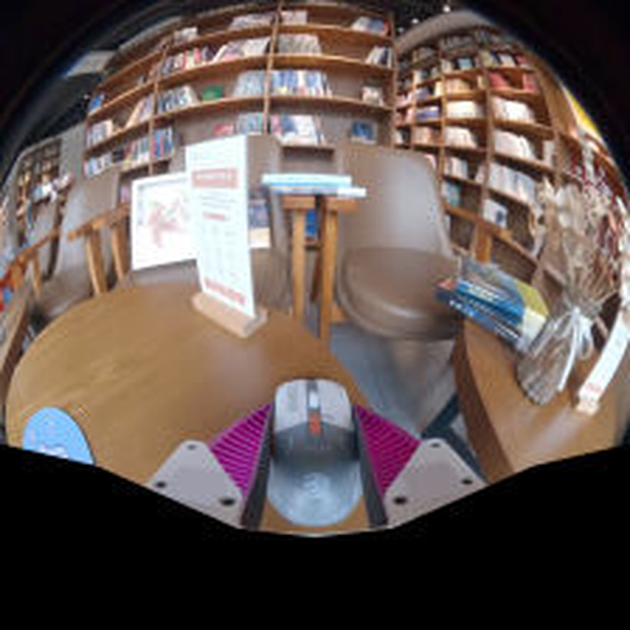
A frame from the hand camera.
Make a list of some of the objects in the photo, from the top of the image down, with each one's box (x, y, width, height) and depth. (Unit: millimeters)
1. book: [352, 121, 22, 22], 1380 mm
2. book: [214, 124, 22, 14], 1359 mm
3. white menu sign: [186, 135, 70, 183], 200 mm
4. brown leather chair: [118, 135, 172, 174], 639 mm
5. brown leather chair: [335, 141, 126, 199], 815 mm
6. book: [262, 172, 90, 14], 523 mm
7. framed floral picture: [129, 172, 68, 98], 597 mm
8. book: [442, 180, 19, 25], 2162 mm
9. book: [248, 186, 22, 64], 729 mm
10. small wooden side table: [284, 194, 73, 152], 502 mm
11. book: [456, 256, 92, 70], 342 mm
12. book: [436, 284, 96, 68], 354 mm

